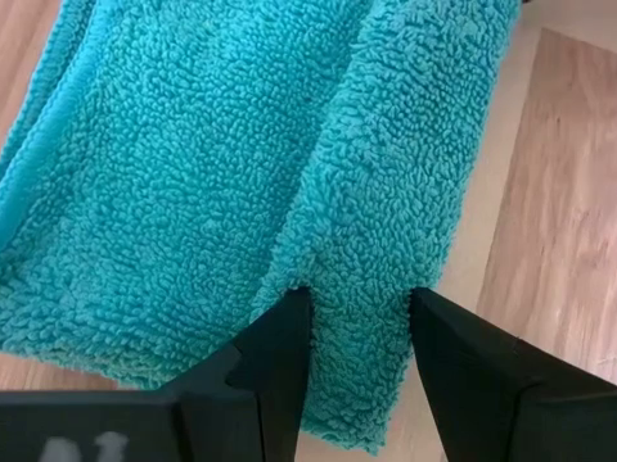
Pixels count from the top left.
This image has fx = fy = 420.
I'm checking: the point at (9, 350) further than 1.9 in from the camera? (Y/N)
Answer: Y
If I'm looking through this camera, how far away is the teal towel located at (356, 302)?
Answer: about 104 mm
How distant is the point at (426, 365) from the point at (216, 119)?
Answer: about 84 mm
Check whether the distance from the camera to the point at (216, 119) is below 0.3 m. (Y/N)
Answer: Y
